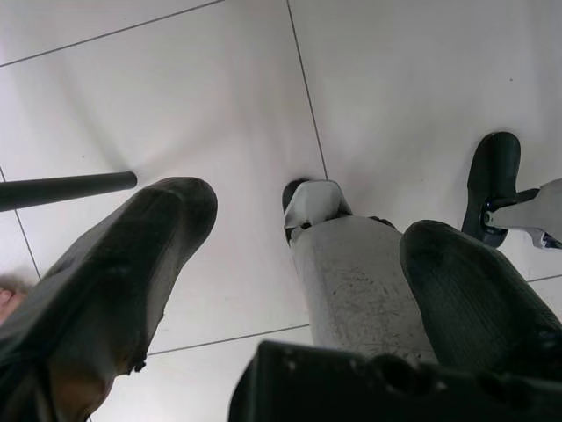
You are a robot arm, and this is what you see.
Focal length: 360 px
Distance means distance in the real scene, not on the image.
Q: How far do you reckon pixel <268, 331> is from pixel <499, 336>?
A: about 60.0cm
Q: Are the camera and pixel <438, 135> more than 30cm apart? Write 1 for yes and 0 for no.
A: 1
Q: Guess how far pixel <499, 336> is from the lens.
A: about 6.6cm
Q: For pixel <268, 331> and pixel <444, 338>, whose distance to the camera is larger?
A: pixel <268, 331>
